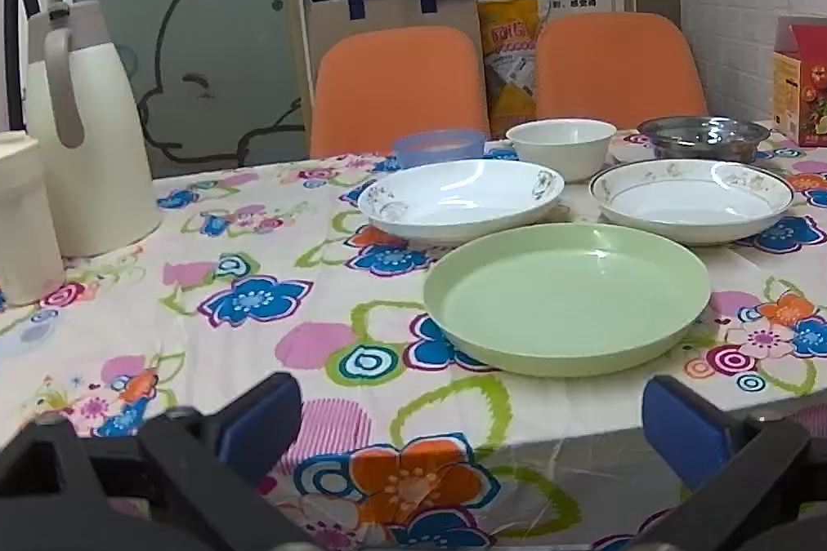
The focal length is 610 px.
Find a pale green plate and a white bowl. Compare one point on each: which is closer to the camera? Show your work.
Pale green plate: pixel (562, 297), depth: about 39.8 cm
White bowl: pixel (694, 202), depth: about 53.4 cm
Comparison: 39.8 < 53.4
Closer to the camera: pale green plate
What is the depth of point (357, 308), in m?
0.40
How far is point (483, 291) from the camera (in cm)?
41.1
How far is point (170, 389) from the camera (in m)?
0.32
